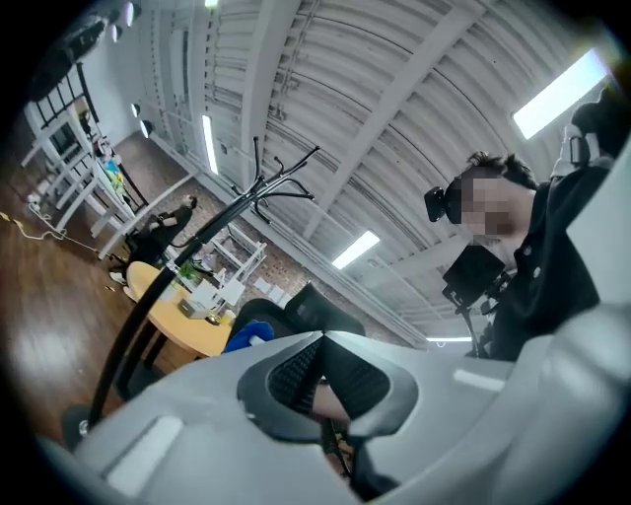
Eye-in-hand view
range to pixel (391, 263) (m): 2.63
nearest to cam (pixel (240, 182)|pixel (309, 297)): pixel (309, 297)
measured depth of pixel (248, 128) (m): 1.64
Euclidean distance pixel (385, 283) to pixel (391, 263) (m): 0.53
